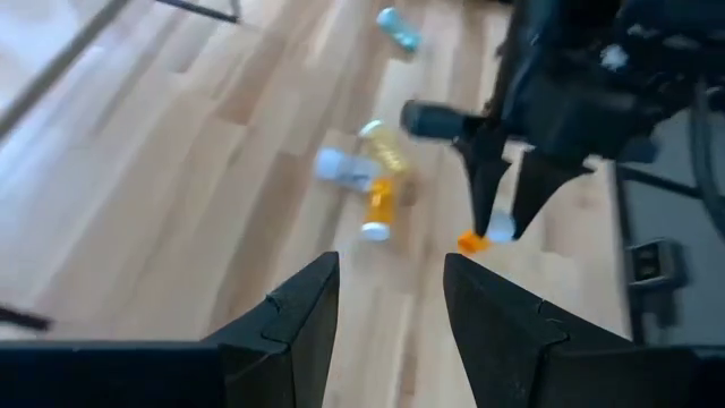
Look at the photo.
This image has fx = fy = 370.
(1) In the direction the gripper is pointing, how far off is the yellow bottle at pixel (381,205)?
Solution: 258 mm.
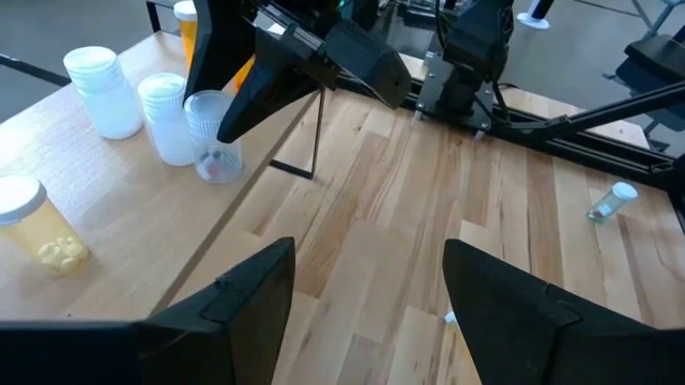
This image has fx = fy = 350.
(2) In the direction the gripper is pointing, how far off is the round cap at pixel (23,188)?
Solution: 56 mm.
